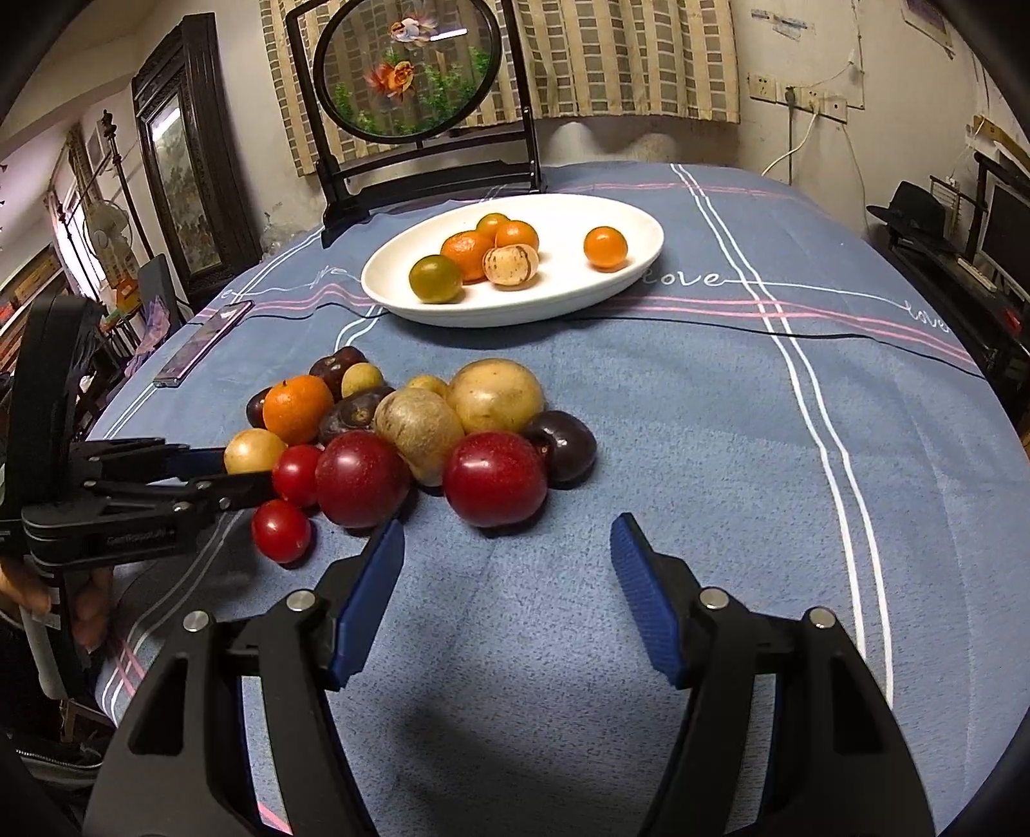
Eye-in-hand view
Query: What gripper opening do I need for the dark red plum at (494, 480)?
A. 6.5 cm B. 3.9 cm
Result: B
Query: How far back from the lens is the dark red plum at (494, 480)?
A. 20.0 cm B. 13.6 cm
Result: B
